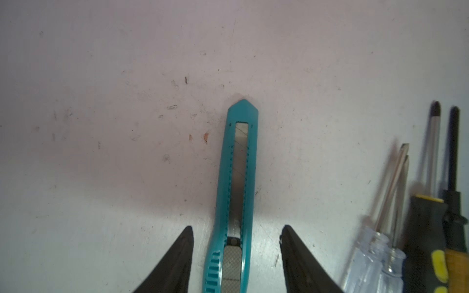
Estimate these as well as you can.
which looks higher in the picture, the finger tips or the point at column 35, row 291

The finger tips

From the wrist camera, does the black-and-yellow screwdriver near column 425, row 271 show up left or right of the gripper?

Right

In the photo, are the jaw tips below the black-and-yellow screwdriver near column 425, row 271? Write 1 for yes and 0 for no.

0

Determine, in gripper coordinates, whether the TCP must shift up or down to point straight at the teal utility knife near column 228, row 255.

Down

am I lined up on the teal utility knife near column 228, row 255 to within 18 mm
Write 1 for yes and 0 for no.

0

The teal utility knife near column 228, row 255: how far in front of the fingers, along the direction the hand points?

Approx. 13 mm

